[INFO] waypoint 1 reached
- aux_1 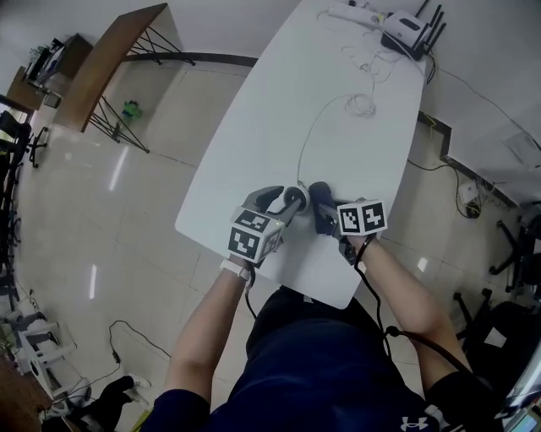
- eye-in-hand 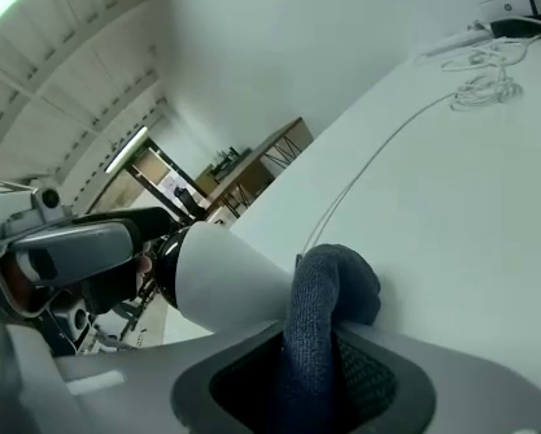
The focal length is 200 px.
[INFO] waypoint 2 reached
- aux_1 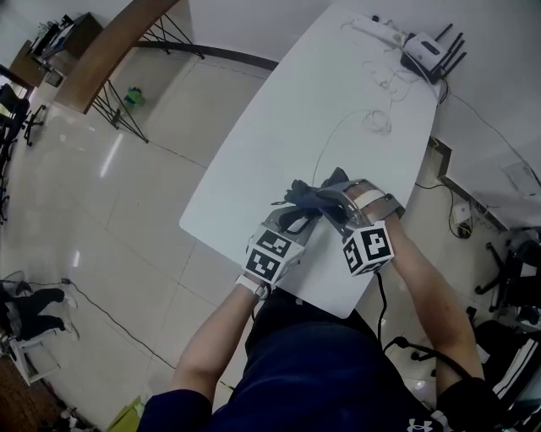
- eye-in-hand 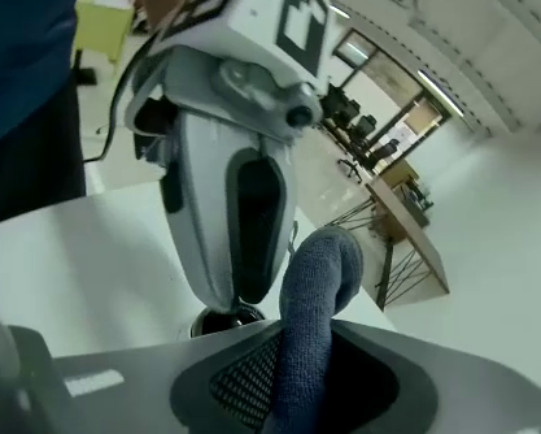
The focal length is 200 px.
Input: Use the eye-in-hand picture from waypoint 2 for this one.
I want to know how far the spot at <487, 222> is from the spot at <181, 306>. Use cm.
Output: around 203.6 cm
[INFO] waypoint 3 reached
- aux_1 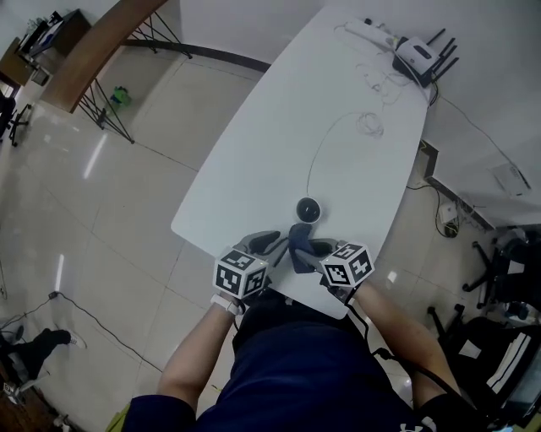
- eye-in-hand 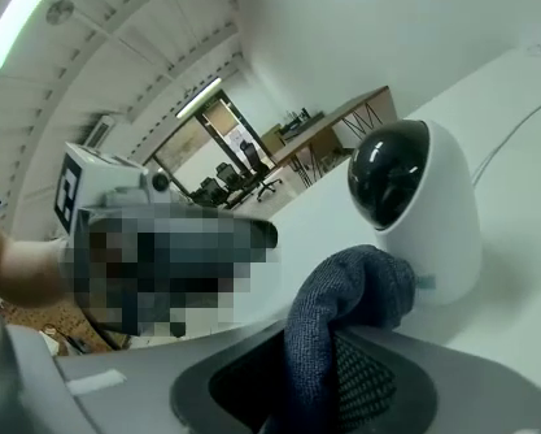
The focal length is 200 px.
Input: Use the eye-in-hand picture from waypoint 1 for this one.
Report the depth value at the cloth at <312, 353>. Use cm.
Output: around 7.3 cm
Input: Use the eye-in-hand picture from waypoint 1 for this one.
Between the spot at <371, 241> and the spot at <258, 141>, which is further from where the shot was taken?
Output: the spot at <258, 141>
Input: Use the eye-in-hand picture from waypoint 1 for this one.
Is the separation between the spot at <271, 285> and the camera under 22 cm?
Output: yes
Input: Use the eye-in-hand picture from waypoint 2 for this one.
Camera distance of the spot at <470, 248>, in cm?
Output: around 101.7 cm
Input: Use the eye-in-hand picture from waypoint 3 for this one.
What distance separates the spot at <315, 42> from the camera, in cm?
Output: around 137.1 cm
